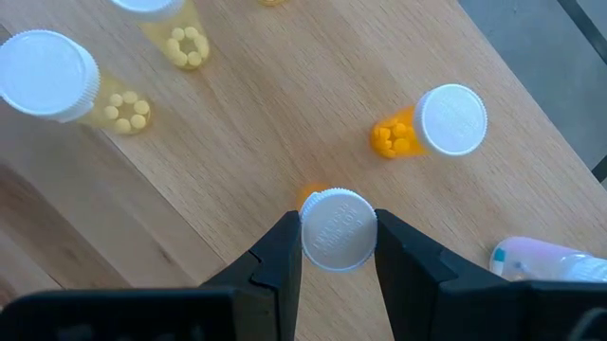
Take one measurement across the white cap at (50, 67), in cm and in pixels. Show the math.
Physical span ≈ 2.6 cm
Opposite edges: (50, 31), (50, 118)
Apparent span = 118 − 31 = 87 px
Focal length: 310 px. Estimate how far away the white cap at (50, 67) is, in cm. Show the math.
Depth = focal length × physical span ÷ apparent span = 310 × 2.6 ÷ 87 = 9.3 cm
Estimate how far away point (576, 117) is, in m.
1.34
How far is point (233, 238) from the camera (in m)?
0.16
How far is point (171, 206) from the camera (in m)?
0.15
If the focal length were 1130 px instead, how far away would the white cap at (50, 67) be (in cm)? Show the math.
Depth = focal length × physical span ÷ apparent span = 1130 × 2.6 ÷ 87 = 33.8 cm
